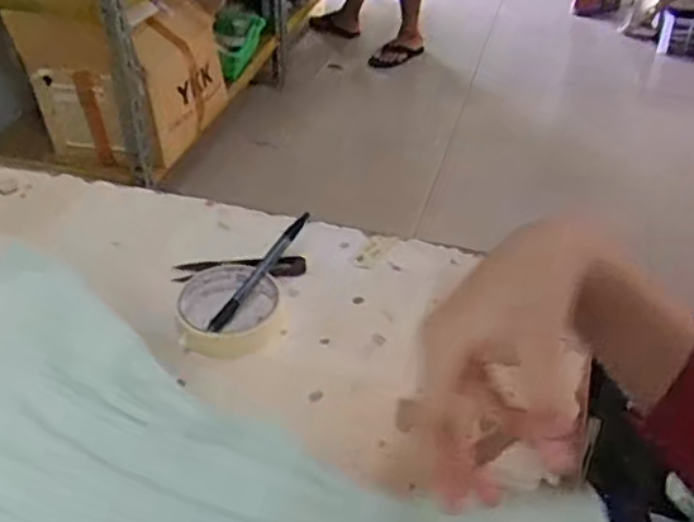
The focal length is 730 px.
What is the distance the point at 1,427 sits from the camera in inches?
16.63

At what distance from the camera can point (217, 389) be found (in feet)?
1.764

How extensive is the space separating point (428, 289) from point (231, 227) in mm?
209

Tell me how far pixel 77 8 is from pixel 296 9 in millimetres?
1237

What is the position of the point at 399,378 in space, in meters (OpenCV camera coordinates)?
(0.040, 0.089, 0.551)

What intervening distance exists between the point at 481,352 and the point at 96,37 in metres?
1.456

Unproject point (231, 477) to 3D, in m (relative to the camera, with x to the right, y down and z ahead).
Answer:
(-0.070, 0.131, 0.440)

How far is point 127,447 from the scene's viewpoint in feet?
1.471

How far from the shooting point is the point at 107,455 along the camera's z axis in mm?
439

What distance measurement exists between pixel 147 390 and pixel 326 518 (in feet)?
0.509

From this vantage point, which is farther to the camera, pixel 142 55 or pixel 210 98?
pixel 210 98

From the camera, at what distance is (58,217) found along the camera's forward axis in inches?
28.86

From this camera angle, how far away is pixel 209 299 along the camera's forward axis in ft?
2.033

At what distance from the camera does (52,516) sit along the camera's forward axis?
0.390 m

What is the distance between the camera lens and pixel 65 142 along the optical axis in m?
1.805

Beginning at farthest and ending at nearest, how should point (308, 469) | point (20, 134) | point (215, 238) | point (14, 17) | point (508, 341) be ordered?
point (20, 134) → point (14, 17) → point (215, 238) → point (308, 469) → point (508, 341)

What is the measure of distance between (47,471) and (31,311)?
131 mm

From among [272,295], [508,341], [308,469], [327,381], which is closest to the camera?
[508,341]

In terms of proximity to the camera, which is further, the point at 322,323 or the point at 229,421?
the point at 322,323

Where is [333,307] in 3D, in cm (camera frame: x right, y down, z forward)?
(-1.1, 3.9, 61.1)

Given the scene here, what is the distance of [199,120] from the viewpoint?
185.4cm

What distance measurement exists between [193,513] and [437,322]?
180 millimetres

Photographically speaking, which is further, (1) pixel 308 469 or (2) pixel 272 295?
(2) pixel 272 295
